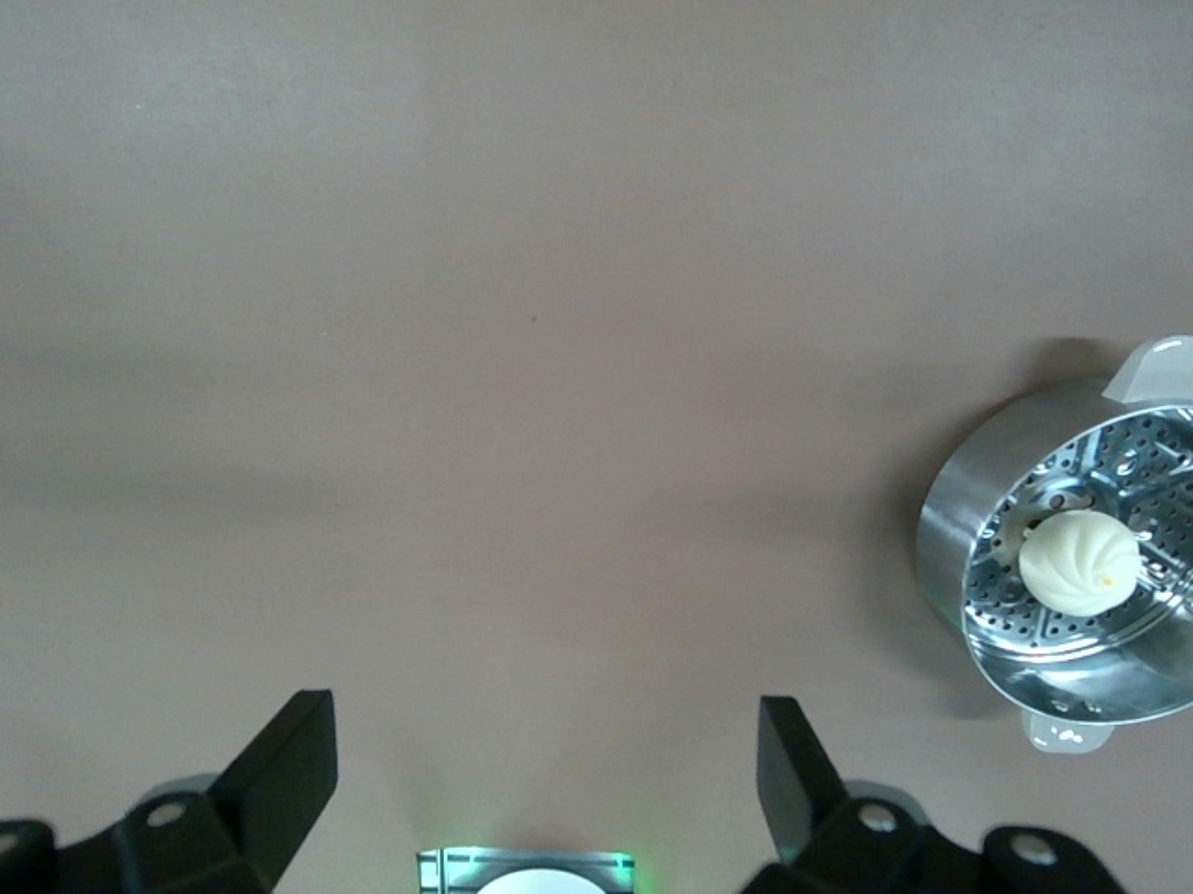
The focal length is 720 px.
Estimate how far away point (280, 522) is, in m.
0.543
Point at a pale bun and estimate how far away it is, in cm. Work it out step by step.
Location: (1076, 561)
Edge pixels: (1079, 511), (1079, 615)
Span in the image = 615 − 511 = 104 px
True span ≈ 7.6 cm
Depth = focal length × true span / span in the image = 720 × 7.6 / 104 = 52.6 cm
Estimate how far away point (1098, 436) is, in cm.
52.3
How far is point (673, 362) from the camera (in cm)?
50.5
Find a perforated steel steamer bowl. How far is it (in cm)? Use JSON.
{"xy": [951, 529], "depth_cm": 49.4}
